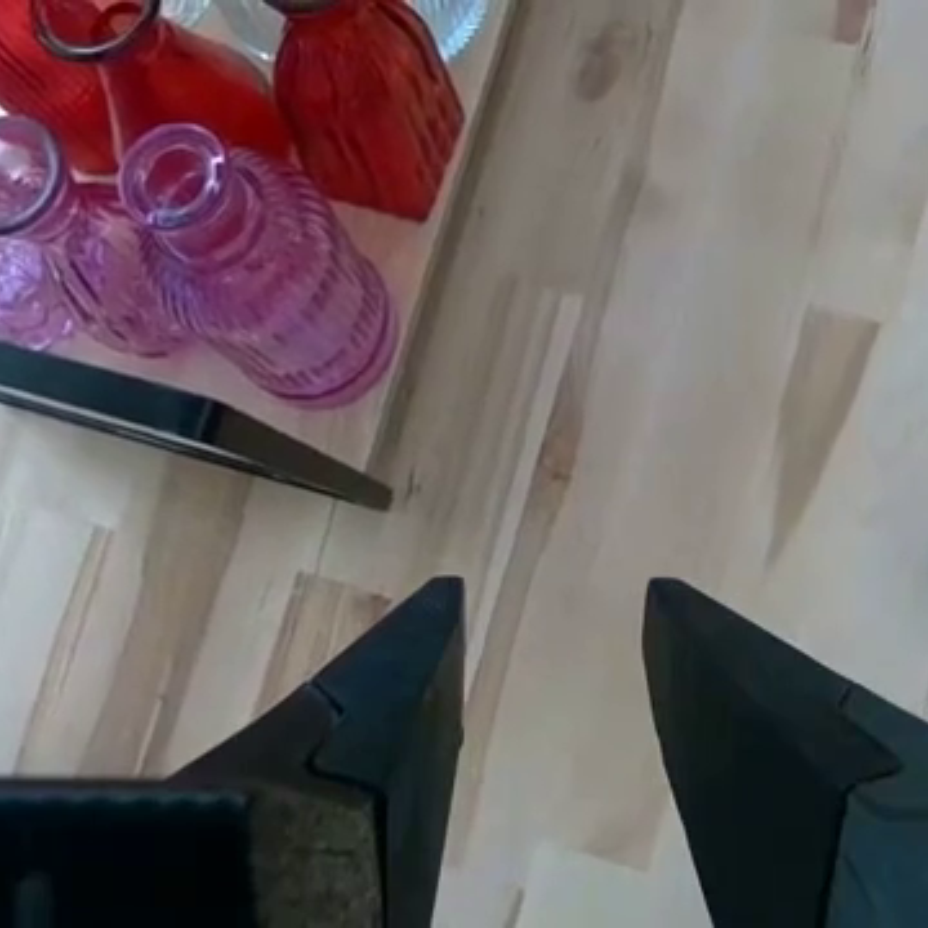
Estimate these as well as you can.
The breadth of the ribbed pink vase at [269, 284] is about 5.6 cm.
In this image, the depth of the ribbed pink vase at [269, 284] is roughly 24.6 cm.
